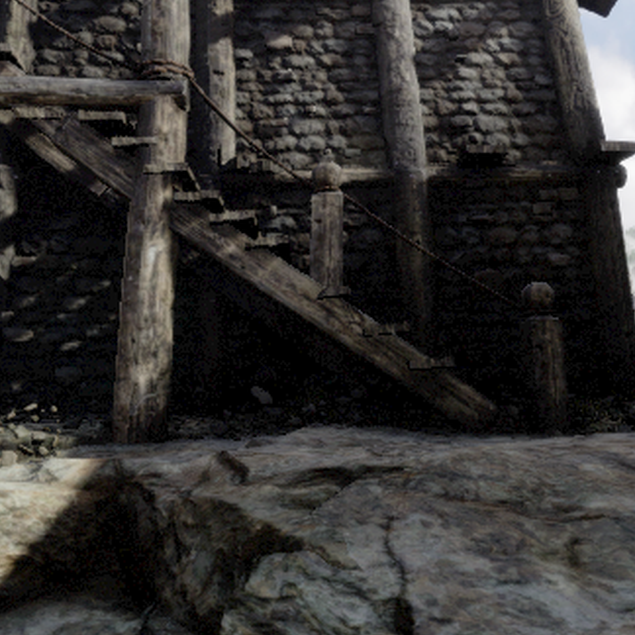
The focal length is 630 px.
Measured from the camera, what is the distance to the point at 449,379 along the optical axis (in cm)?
527

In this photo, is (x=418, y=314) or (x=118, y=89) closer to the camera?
(x=118, y=89)

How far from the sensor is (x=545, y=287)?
545cm

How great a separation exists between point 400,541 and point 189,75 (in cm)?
453

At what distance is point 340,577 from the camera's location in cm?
287

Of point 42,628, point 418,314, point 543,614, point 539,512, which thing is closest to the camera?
point 543,614

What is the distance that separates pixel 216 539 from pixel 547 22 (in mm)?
8006

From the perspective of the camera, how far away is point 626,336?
753 centimetres

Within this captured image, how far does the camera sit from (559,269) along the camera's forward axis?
7.70 meters

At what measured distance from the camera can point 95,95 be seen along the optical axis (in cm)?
550

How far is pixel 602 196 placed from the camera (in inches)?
302

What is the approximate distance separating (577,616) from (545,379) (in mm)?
3175

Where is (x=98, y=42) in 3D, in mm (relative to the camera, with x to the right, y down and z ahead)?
(-2821, -3610, 7991)

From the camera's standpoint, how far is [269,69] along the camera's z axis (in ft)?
26.4

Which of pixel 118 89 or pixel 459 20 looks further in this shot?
pixel 459 20

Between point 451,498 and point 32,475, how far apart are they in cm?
237

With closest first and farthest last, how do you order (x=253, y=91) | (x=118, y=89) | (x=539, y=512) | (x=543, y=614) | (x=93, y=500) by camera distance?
(x=543, y=614) < (x=539, y=512) < (x=93, y=500) < (x=118, y=89) < (x=253, y=91)

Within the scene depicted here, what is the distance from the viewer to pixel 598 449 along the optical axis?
11.1ft

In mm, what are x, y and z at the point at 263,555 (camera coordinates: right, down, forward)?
(-245, 1107, 3112)

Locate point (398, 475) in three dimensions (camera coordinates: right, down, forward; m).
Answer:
(0.45, 0.83, 3.44)

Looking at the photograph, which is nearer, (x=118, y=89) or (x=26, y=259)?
(x=118, y=89)

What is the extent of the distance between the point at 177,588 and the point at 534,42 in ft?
26.2

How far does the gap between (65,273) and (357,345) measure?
4.05 meters
